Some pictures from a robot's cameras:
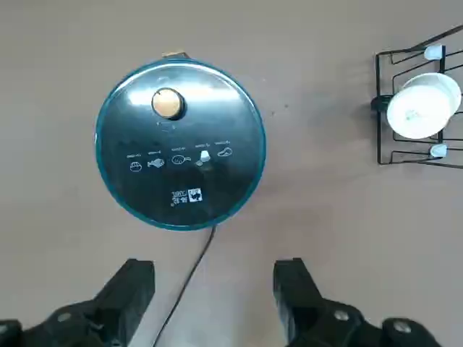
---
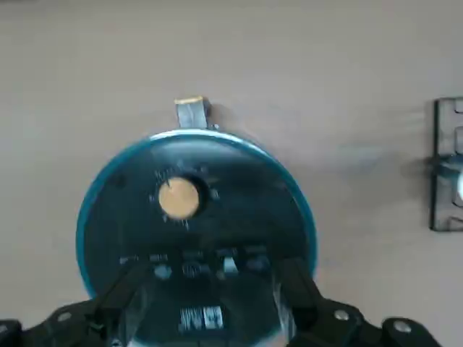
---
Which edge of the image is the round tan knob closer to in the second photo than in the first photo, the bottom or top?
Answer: bottom
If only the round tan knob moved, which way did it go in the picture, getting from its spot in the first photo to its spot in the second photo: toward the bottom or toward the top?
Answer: toward the bottom
